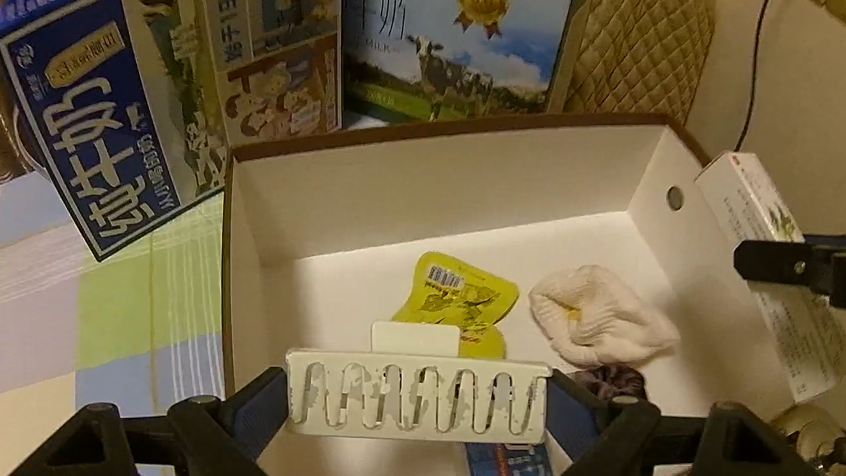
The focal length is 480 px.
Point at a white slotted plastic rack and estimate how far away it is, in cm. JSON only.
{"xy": [416, 402], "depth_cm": 13.9}
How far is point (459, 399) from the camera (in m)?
0.14
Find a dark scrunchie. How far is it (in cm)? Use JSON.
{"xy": [612, 383], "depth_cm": 28.7}
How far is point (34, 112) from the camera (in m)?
0.23
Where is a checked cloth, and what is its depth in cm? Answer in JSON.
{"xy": [44, 313], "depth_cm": 31.6}
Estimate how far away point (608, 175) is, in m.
0.38
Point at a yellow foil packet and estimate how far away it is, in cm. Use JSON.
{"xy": [457, 302], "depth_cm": 33.6}
